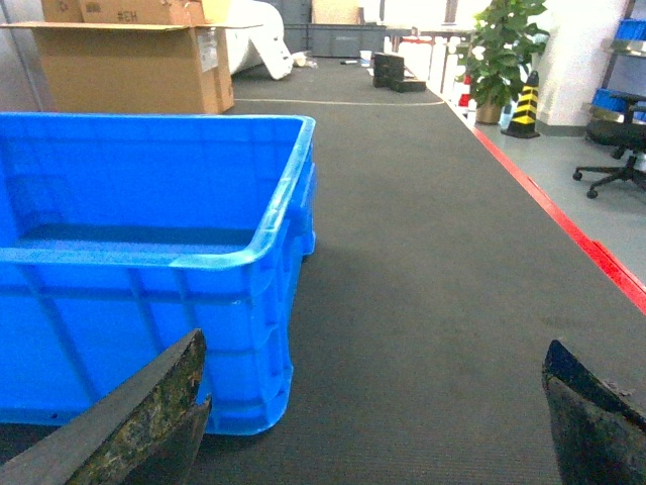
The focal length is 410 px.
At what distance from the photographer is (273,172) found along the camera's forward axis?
53.3 centimetres

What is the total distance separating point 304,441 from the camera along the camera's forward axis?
0.32m

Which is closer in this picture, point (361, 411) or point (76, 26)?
point (361, 411)

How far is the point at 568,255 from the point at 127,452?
62.0cm

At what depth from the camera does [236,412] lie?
1.001 feet

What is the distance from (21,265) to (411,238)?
0.48 m

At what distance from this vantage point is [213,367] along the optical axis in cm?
27.8

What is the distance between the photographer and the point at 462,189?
777mm

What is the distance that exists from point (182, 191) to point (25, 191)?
223 millimetres

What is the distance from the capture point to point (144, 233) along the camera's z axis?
575mm

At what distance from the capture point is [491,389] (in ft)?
1.18

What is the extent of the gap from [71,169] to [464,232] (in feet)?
1.86

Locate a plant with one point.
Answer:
[500, 52]

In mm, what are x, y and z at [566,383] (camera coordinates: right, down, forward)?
(54, 30, 92)

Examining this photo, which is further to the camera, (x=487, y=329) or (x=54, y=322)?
(x=487, y=329)

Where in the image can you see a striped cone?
[524,101]

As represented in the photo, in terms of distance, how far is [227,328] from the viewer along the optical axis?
10.21 inches

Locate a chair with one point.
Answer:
(624, 171)

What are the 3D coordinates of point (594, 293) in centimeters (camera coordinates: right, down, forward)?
(32.1, 5.0, 48.9)

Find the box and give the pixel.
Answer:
(132,304)

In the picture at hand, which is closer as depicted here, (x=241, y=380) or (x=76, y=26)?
(x=241, y=380)
